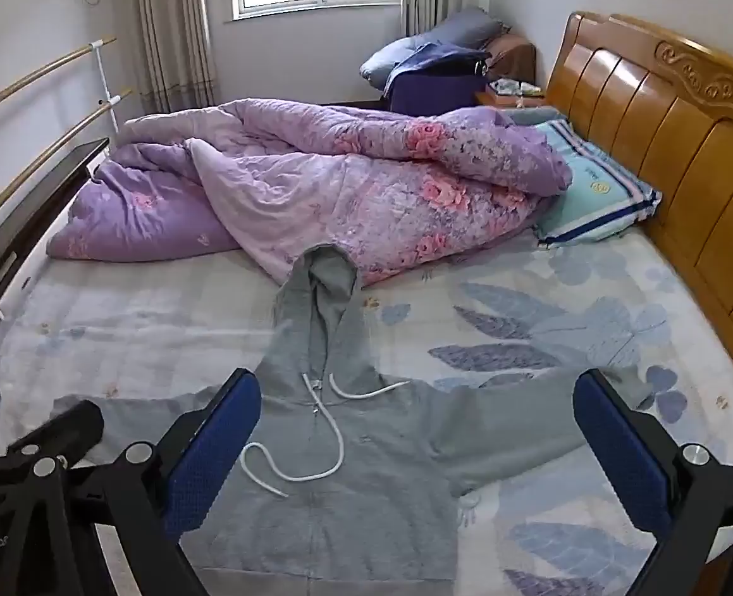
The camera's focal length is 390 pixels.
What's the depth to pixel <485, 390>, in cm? 68.1cm from the camera.
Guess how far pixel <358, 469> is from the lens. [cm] Depth: 59.7cm.
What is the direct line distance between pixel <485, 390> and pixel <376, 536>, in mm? 327mm or so.
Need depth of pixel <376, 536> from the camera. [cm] The depth is 51.6cm.
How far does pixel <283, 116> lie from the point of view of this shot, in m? It's 1.253m away.
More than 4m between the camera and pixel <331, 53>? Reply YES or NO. NO
